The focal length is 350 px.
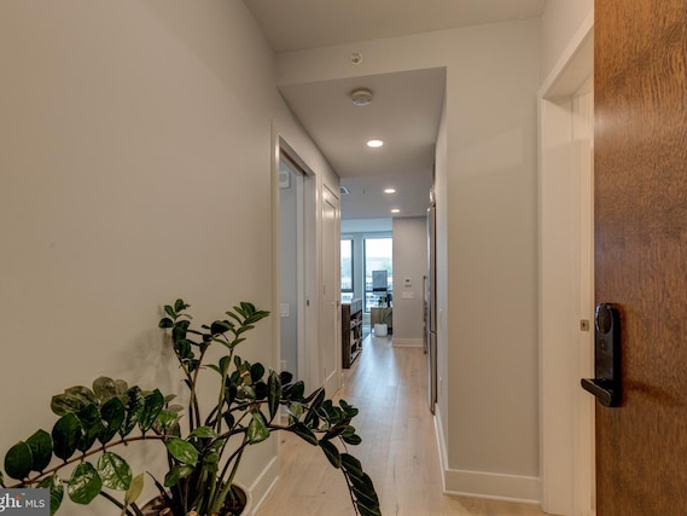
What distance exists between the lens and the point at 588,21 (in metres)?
1.27

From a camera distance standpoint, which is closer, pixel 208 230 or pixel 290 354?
pixel 208 230

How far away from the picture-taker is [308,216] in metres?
3.14

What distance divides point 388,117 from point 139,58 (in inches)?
71.0

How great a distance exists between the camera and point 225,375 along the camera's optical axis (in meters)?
1.03

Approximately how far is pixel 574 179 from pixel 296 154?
1793mm

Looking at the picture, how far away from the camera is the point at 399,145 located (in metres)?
3.12

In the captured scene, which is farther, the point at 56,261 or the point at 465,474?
the point at 465,474

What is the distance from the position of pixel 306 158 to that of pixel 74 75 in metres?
2.00

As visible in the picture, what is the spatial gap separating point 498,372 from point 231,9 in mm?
2300

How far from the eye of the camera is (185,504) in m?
0.91

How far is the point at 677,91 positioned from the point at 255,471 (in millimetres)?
2187

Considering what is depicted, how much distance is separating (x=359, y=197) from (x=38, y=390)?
483cm

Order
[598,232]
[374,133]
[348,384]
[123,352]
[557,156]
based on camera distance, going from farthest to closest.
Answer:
[348,384] > [374,133] > [557,156] > [123,352] > [598,232]

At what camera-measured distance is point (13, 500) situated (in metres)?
0.61

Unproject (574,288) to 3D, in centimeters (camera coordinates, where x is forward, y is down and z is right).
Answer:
(172, 15, 117)

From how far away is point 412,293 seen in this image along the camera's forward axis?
646cm

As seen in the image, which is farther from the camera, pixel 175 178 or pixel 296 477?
pixel 296 477

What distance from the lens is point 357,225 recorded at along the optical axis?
854 centimetres

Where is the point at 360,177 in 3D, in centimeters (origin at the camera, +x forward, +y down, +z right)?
(422, -98, 21)

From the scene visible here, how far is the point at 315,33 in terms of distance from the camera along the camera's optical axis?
2005 mm

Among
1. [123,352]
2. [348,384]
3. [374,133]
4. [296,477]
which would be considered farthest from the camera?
[348,384]

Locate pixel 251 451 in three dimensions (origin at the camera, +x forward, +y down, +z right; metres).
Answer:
(1.84, 1.02, -0.48)
